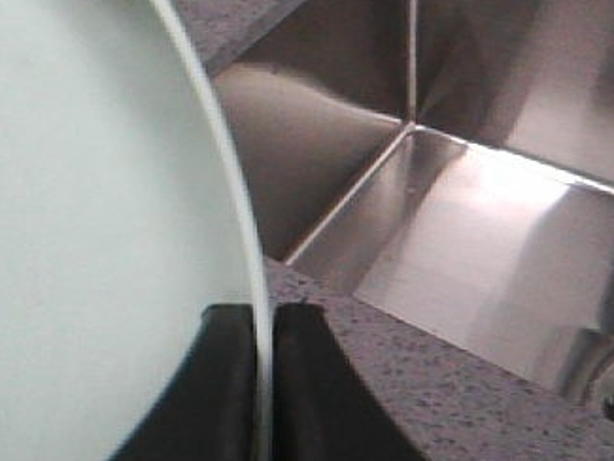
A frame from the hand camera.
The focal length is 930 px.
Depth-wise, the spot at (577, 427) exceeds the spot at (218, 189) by 9 inches.
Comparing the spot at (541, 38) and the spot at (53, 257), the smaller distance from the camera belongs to the spot at (53, 257).
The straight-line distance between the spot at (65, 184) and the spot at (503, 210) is 24 inches.
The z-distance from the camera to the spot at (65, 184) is 6 inches.
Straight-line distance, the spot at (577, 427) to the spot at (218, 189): 10 inches.
